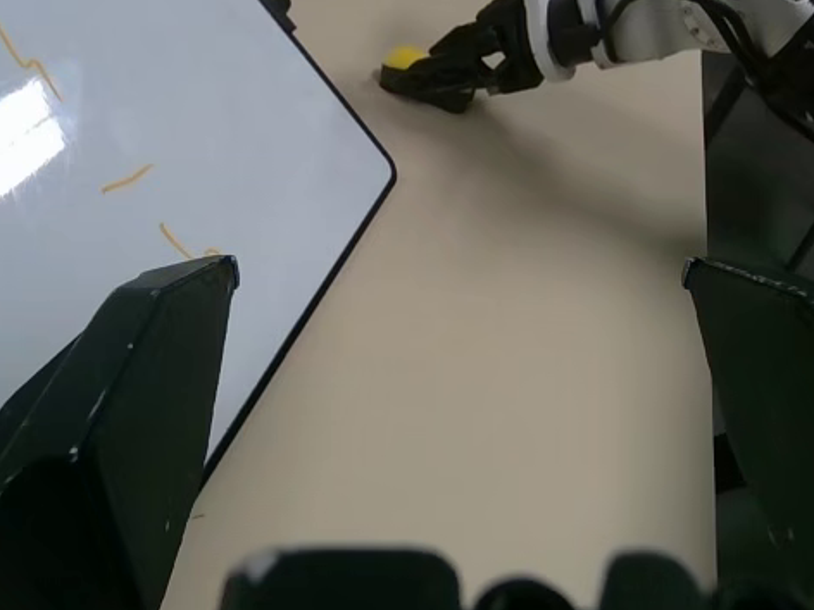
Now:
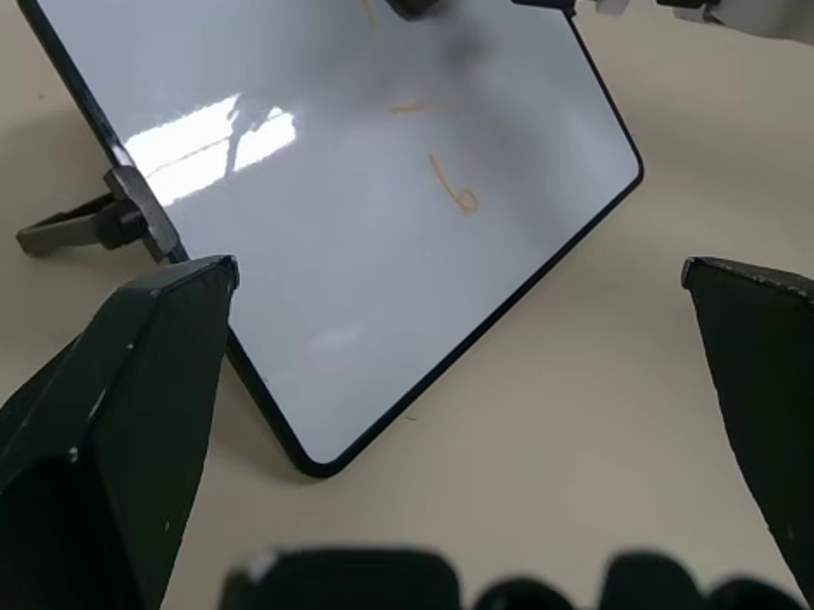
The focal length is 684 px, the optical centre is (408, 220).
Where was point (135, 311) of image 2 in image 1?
on the gripper
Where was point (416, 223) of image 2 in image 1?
hidden
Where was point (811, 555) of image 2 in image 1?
on the gripper
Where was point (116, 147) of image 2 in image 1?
out of view
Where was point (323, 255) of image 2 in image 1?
hidden
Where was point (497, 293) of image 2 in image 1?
[268, 345]
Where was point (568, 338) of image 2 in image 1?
[348, 370]
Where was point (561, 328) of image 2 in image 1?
[339, 361]
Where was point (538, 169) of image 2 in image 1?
[287, 202]
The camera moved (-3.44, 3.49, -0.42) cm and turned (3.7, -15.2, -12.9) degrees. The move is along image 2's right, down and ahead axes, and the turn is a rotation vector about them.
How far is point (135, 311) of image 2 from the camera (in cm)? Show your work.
Same point in image 1: it moves with the camera, so can't triangulate
Estimated depth ≈ 7.3 cm
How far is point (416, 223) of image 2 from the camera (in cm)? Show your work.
Same point in image 1: hidden, so can't triangulate
Estimated depth ≈ 28.8 cm
